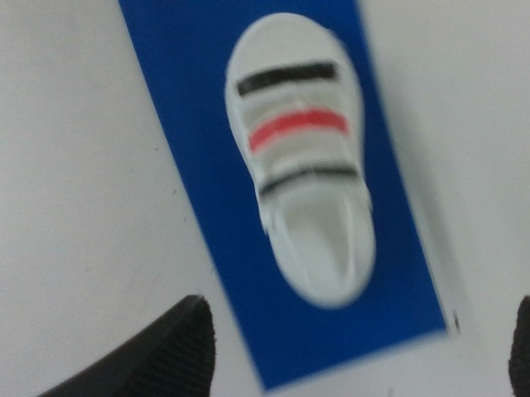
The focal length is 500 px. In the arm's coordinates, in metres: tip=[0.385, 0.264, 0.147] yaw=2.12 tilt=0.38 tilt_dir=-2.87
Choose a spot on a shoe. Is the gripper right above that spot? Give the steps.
Shoe: at (294, 89)
Where the gripper would land: (330, 286)
Offset right in the image ≈ -0.015 m
Offset up in the image ≈ 0.075 m
Image right, in the arm's axes = (cos(yaw), sin(yaw)) = (cos(2.12), sin(2.12)) = (-0.522, 0.853)
Image up, in the arm's axes = (-sin(yaw), cos(yaw)) = (-0.853, -0.522)
Move = offset right × image right + offset up × image up = -0.015 × (-0.522, 0.853) + 0.075 × (-0.853, -0.522) = (-0.056, -0.052) m
Target = tip + move = (0.385, 0.264) + (-0.056, -0.052) = (0.329, 0.212) m
Length of the move = √((-0.056)² + (-0.052)²) = 0.076 m
Lined up (within 0.02 m)? 0.076 ≥ 0.02, so no
